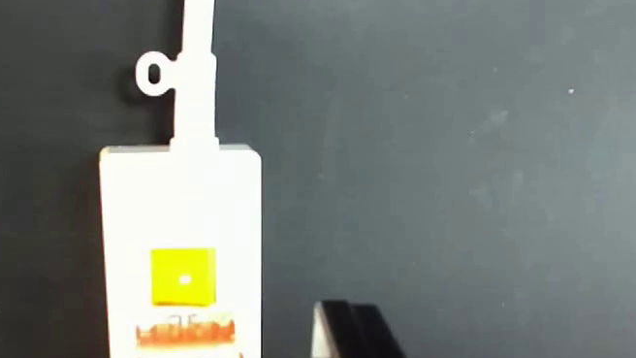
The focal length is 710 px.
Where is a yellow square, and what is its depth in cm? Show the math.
Location: (182, 266)
Endpoints: (151, 277), (214, 277)
Size in pixels = 214 - 151 = 63 px
True size ~ 2.0 cm
Distance = focal length * true size / size in pixels = 710 * 2.0 / 63 = 22.5 cm
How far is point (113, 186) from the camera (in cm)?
21.7
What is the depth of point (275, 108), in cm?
25.4
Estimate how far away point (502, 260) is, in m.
0.281
